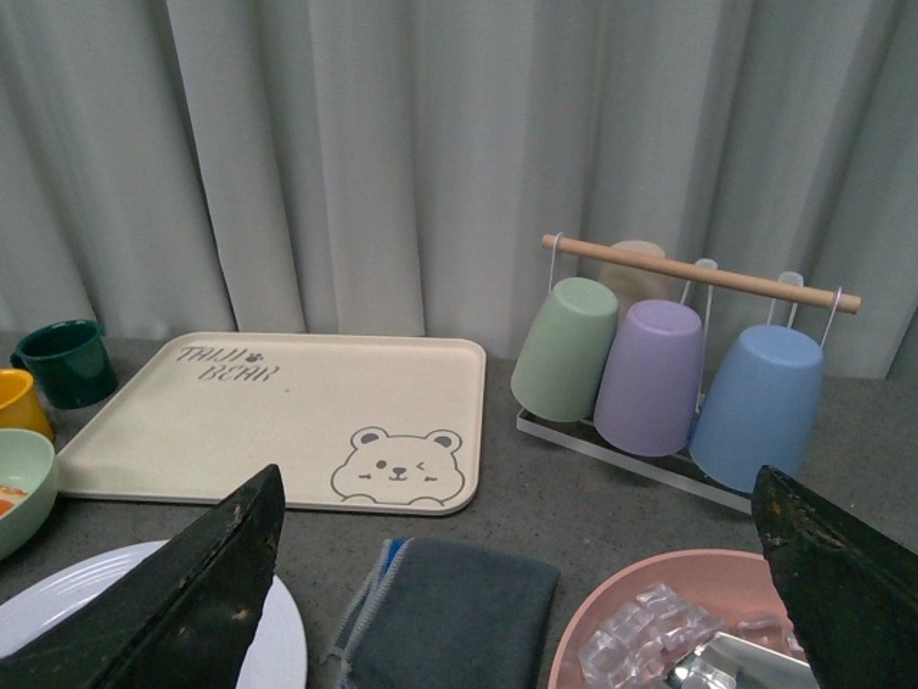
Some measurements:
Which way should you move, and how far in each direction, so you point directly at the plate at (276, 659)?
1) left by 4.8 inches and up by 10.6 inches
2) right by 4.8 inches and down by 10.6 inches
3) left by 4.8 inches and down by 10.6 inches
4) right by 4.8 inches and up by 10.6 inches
3)
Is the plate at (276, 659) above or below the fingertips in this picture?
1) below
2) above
1)
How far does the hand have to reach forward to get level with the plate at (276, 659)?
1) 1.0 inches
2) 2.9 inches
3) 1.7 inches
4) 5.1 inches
4)
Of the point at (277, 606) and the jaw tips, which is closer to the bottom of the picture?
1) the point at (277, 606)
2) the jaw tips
1)
